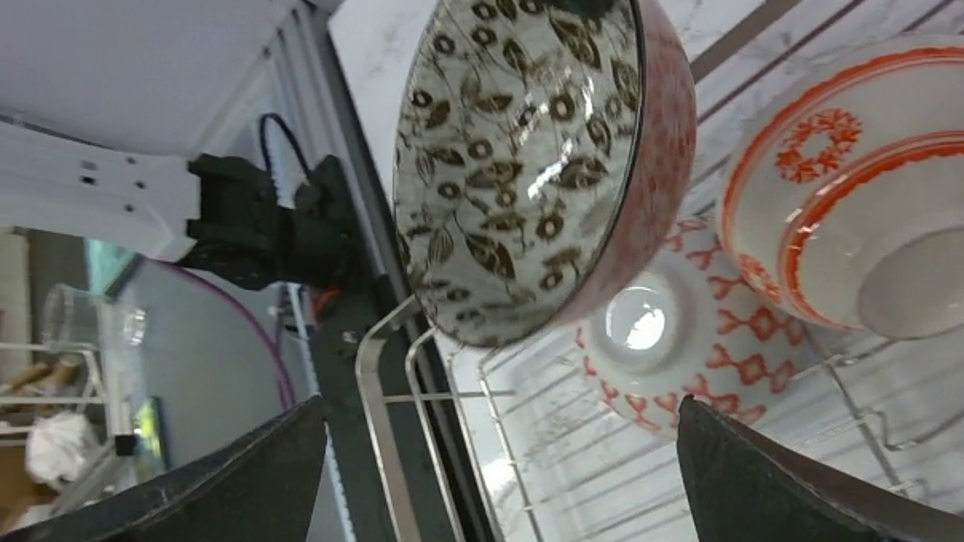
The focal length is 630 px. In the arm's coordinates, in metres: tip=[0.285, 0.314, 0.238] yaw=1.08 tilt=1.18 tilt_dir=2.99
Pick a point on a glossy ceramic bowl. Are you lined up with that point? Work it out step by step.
Glossy ceramic bowl: at (870, 214)
Where the gripper would land if lowered vertically: (769, 436)
Offset right in the picture ≈ 0.071 m
Offset up in the picture ≈ 0.065 m
Picture right, in the arm's axes = (cos(yaw), sin(yaw)) = (cos(1.08), sin(1.08)) = (0.471, 0.882)
Picture up, in the arm's axes = (-sin(yaw), cos(yaw)) = (-0.882, 0.471)
Move = offset right × picture right + offset up × picture up = 0.071 × (0.471, 0.882) + 0.065 × (-0.882, 0.471) = (-0.024, 0.093) m
Goal = tip + move = (0.285, 0.314) + (-0.024, 0.093) = (0.261, 0.407) m
Length of the move = √((-0.024)² + 0.093²) = 0.096 m
Lined up (within 0.02 m)? 0.096 ≥ 0.02, so no
